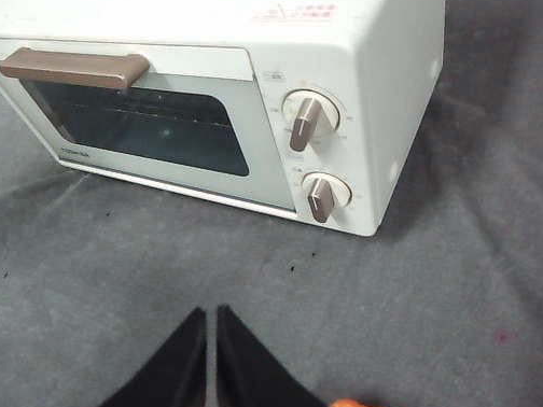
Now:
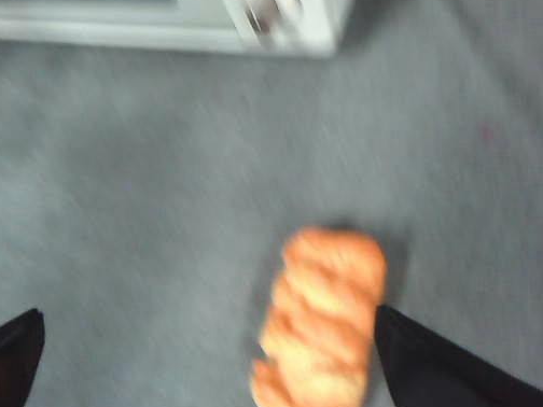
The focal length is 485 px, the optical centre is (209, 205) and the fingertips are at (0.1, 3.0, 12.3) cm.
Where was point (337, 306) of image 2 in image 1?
out of view
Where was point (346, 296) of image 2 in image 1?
out of view
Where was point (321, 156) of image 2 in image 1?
[357, 331]
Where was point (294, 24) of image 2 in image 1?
[346, 217]
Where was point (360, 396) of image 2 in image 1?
out of view
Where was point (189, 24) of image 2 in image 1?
[257, 200]
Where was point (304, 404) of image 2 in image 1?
out of view
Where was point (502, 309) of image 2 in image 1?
out of view
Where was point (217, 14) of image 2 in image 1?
[283, 198]
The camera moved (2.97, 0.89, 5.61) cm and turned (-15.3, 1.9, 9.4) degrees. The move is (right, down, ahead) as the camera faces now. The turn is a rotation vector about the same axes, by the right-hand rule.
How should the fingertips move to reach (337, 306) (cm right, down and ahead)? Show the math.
Match in image 1: out of view, so can't triangulate
Depth ≈ 25.7 cm
Right of the camera = (x - centre x) × depth / focal length = (337 - 209) × 25.7 / 485 = 6.8 cm
Down from the camera = (y - centre y) × depth / focal length = (306 - 205) × 25.7 / 485 = 5.4 cm
Offset = (right, down, depth) - fingertips = (6.8, 5.4, 25.7) - (0.1, 3.0, 12.3) = (6.7, 2.4, 13.4) cm
Between the fingers? no
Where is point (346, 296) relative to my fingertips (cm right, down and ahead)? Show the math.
Match in image 1: out of view, so can't triangulate
Depth ≈ 25.8 cm
Right of the camera = (x - centre x) × depth / focal length = (346 - 209) × 25.8 / 485 = 7.3 cm
Down from the camera = (y - centre y) × depth / focal length = (296 - 205) × 25.8 / 485 = 4.8 cm
Offset = (right, down, depth) - fingertips = (7.3, 4.8, 25.8) - (0.1, 3.0, 12.3) = (7.2, 1.8, 13.5) cm
Between the fingers? no
